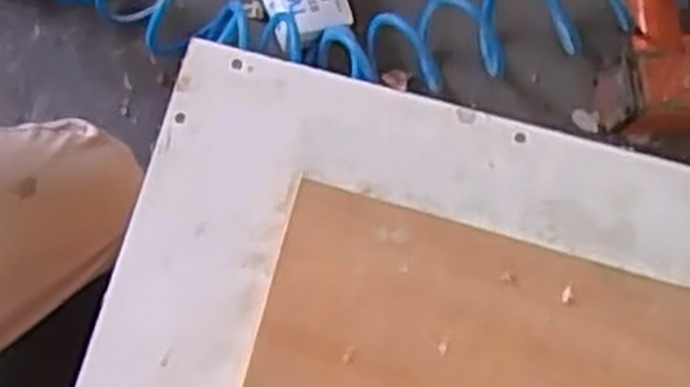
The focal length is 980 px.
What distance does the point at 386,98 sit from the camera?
588 millimetres

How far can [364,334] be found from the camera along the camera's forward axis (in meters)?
0.54

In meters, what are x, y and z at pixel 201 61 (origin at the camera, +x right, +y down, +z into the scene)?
(-0.085, -0.079, 0.581)

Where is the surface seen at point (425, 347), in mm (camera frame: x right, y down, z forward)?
(41, 82, 544)

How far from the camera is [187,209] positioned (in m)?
0.56

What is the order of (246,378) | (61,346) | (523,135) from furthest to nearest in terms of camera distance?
1. (61,346)
2. (523,135)
3. (246,378)

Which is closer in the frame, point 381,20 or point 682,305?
point 682,305

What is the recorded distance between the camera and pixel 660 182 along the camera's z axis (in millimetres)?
590

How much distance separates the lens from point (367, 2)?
91.8cm

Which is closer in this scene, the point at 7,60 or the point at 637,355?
the point at 637,355

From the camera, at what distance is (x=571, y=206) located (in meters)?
0.58

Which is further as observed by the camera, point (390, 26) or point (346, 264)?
point (390, 26)

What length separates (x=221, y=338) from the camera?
541 mm

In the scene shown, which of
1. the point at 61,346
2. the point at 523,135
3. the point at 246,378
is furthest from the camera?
the point at 61,346

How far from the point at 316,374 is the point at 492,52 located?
0.40 meters

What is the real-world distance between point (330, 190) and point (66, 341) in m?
0.30

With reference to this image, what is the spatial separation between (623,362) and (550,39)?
36.5 centimetres

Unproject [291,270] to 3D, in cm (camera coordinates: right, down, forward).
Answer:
(-3.0, 4.2, 54.9)

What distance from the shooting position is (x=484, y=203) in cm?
57.5

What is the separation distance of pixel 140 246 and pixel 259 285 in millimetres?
71

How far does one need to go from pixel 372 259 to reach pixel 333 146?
0.225ft

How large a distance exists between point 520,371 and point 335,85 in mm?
188

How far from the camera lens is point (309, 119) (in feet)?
1.89
